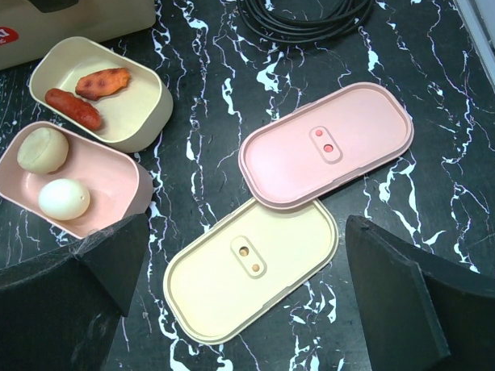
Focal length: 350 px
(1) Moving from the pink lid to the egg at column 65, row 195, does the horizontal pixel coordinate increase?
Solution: no
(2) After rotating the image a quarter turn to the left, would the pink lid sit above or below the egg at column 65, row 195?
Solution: above
